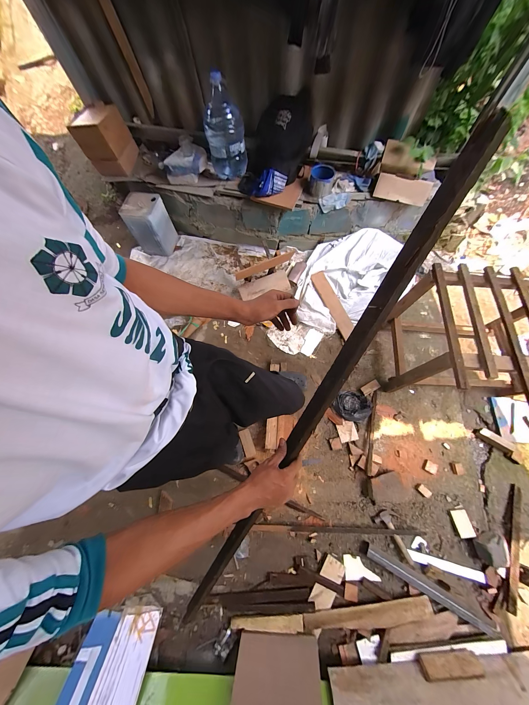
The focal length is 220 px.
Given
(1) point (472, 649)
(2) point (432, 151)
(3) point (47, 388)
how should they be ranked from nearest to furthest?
(3) point (47, 388) → (1) point (472, 649) → (2) point (432, 151)

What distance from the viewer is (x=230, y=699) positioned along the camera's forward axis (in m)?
0.84

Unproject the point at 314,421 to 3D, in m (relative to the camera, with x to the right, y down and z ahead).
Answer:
(0.099, 0.138, 0.444)

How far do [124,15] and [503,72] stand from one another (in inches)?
79.63

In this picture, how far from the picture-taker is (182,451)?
0.44 metres

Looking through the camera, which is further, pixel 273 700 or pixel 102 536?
pixel 273 700

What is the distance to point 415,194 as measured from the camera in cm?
140.4

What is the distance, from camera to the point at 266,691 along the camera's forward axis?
2.771ft

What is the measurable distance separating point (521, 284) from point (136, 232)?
2337mm

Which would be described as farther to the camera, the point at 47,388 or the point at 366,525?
the point at 366,525

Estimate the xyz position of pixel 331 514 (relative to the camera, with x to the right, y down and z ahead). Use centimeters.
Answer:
(34.9, 84.1, 115.7)

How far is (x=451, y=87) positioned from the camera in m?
1.26

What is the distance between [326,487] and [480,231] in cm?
231.2

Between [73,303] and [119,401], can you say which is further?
[119,401]

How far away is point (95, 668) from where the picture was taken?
0.93m

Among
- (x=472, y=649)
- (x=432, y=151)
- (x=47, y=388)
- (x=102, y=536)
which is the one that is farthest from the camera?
(x=432, y=151)

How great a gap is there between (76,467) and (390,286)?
487mm

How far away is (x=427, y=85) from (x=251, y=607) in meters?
2.70

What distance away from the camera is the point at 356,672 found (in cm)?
89.4

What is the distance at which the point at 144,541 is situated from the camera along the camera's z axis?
31.3cm

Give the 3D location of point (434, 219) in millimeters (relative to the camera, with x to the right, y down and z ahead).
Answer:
(241, -189, 316)

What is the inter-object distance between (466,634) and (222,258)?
2433 mm

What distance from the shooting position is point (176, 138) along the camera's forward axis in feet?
4.84
